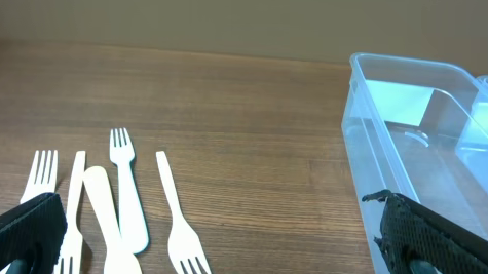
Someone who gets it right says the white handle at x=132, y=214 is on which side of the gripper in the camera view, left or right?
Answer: left
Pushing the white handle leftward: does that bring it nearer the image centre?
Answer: no
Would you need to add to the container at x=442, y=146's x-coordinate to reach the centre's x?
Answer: no
